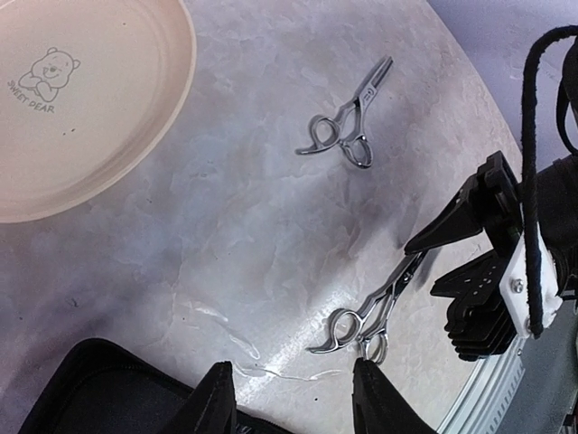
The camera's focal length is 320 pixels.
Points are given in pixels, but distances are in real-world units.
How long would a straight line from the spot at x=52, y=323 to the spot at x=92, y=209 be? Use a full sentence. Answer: Measured in 3D, the distance from the spot at x=52, y=323 to the spot at x=92, y=209 is 7.0 centimetres.
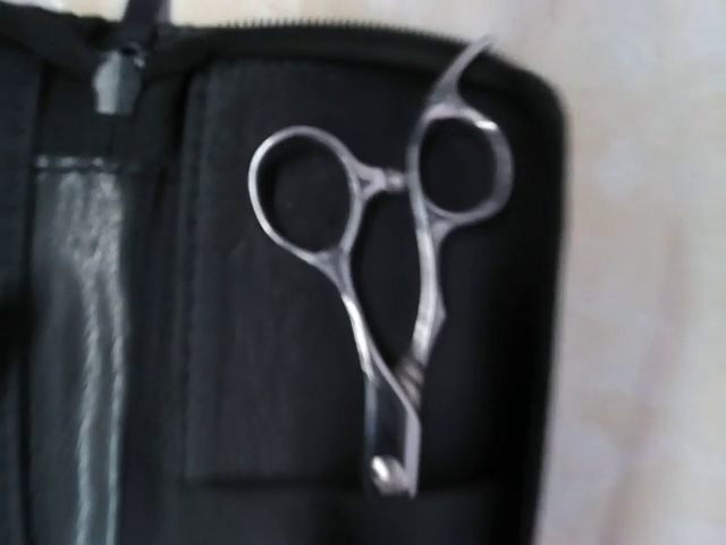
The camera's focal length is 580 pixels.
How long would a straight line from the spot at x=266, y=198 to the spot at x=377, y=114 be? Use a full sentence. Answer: Measured in 3D, the distance from the spot at x=266, y=198 to the spot at x=377, y=114 is 3.1 centimetres.
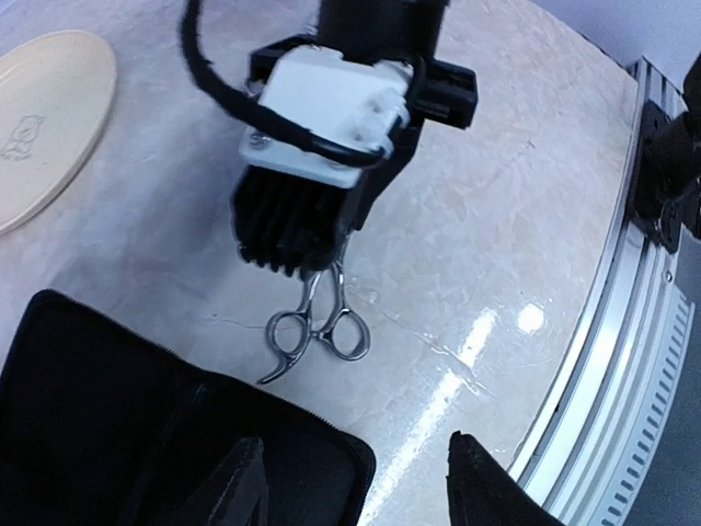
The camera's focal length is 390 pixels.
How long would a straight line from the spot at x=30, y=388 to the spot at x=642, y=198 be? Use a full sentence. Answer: Measured in 3D, the distance from the spot at x=30, y=388 to the spot at x=642, y=198 is 46.7 centimetres.
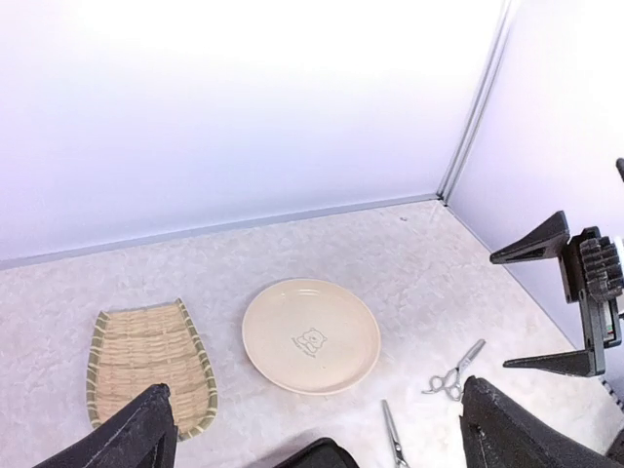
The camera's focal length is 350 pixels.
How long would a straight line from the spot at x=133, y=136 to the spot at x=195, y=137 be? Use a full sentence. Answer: Measured in 3D, the distance from the spot at x=133, y=136 to the spot at x=195, y=137 is 10.7 centimetres.
